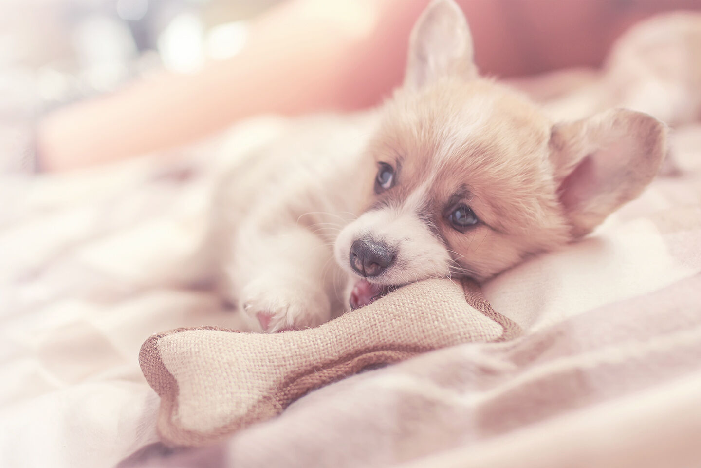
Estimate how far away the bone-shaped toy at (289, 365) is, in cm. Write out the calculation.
Opposite edges: (157, 420), (521, 329)
Physical span ≈ 15.0 cm
Apparent span = √((521 - 157)² + (420 - 329)²) = 375 px
Focal length ≈ 960 px
Depth = focal length × physical span / apparent span = 960 × 15.0 / 375 = 38.4 cm
